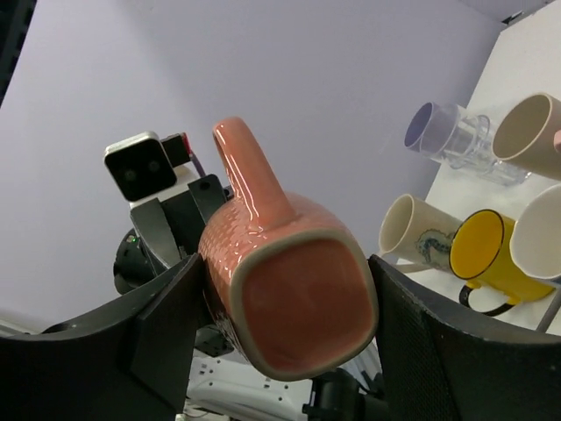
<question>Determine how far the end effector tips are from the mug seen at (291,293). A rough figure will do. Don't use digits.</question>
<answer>Four centimetres.</answer>
